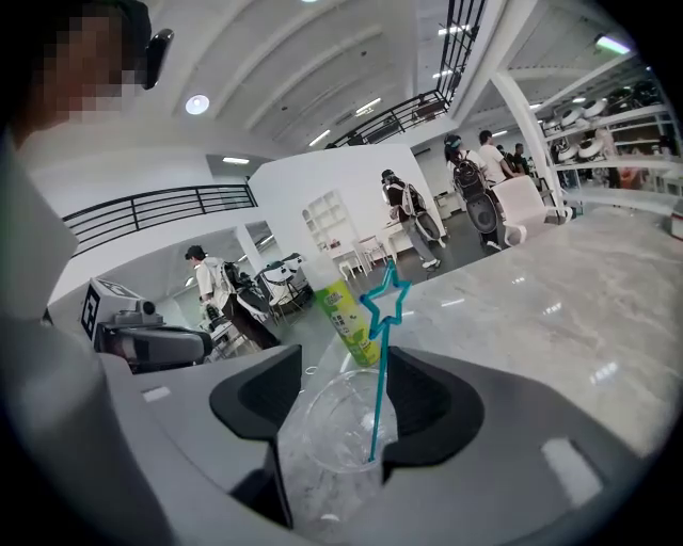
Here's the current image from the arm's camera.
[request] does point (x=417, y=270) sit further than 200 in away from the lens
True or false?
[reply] False.
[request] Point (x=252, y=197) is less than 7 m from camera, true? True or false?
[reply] True.
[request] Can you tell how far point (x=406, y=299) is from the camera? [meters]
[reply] 0.461 m.
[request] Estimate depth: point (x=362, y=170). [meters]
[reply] 2.905 m.
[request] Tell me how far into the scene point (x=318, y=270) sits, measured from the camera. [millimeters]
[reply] 257 mm.
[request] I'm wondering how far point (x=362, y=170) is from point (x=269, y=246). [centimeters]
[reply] 557.7 cm.
